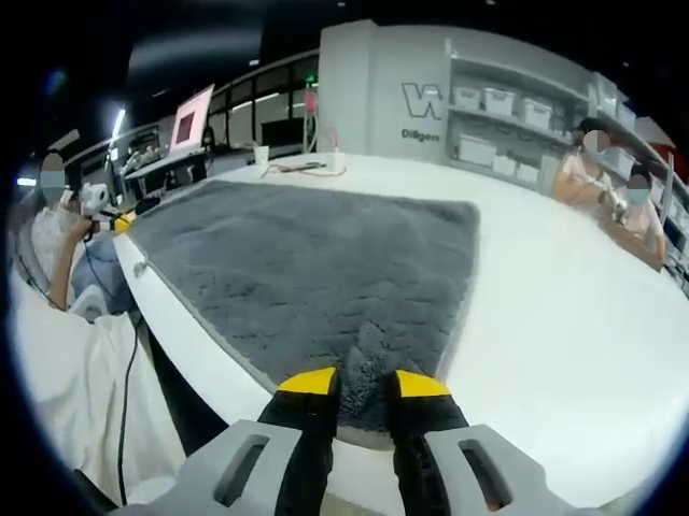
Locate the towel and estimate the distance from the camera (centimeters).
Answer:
(312,258), 21.1 centimeters

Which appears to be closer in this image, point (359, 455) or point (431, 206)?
point (359, 455)

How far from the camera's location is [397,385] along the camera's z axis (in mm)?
90

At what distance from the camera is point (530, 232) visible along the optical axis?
32.6cm

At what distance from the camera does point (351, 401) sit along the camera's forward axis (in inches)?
3.87

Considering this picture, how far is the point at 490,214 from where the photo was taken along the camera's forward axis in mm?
384

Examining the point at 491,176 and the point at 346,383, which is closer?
the point at 346,383

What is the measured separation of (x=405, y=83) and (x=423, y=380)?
3005 mm

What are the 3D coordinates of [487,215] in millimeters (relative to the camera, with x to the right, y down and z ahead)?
(243, -98, 374)

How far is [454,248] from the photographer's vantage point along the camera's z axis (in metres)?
0.241

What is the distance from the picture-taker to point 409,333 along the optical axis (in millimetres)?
136

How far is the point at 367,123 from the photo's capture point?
7.803 feet

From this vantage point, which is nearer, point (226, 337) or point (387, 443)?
point (387, 443)

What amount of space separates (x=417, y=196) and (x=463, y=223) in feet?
0.508

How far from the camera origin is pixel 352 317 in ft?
0.486

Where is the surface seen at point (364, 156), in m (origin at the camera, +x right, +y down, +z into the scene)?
(0.031, -0.579, 1.088)

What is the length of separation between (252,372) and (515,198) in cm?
76.2

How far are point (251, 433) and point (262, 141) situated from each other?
4.419m
